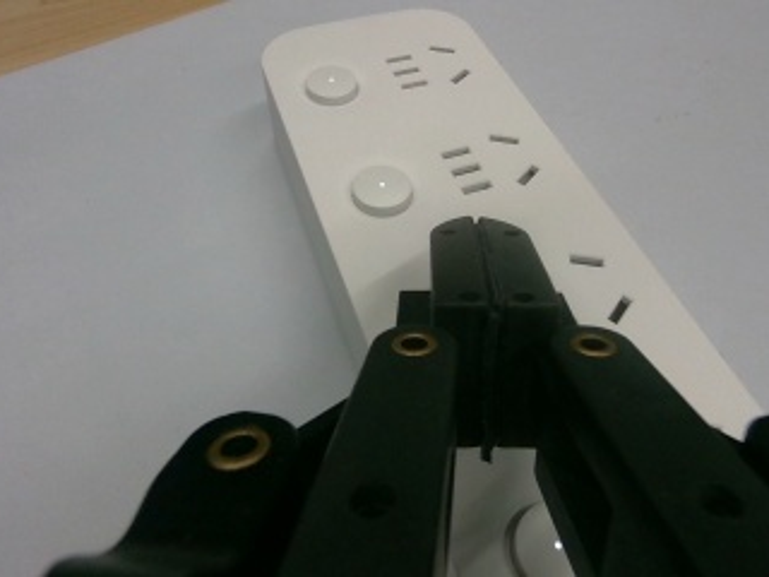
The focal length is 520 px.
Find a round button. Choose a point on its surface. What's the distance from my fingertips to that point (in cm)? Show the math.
Where the fingertips would meet: pixel (460, 266), depth ≈ 10.8 cm
Round button: pixel (383, 186), depth ≈ 12.9 cm
Ahead = object depth - fingertip depth = 12.9 - 10.8 = 2.1 cm
Right of the fingertips ≈ -1.8 cm
Down from the fingertips ≈ -2.1 cm
Total distance = sqrt(ahead^2 + right^2 + down^2) = sqrt(2.1^2 + (-1.8)^2 + (-2.1)^2) = 3.5 cm
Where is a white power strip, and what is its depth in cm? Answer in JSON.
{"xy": [416, 143], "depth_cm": 14.1}
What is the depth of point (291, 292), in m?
0.15
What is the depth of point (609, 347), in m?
0.08
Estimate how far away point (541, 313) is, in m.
0.08
